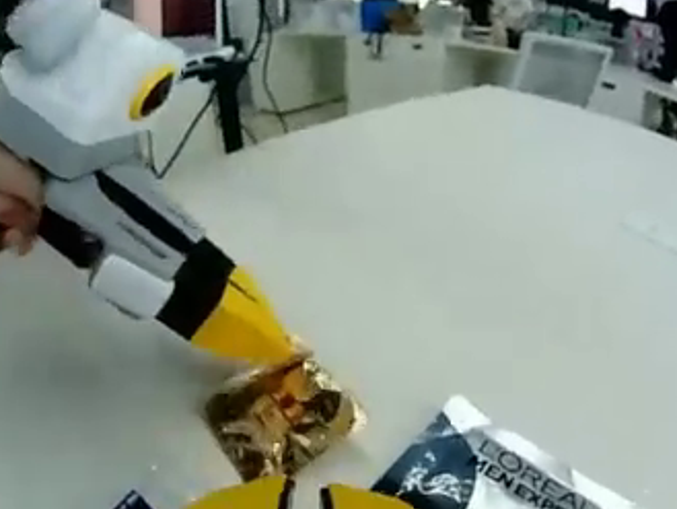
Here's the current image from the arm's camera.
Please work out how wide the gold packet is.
The gold packet: about 0.059 m.
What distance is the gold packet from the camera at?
About 0.182 m.
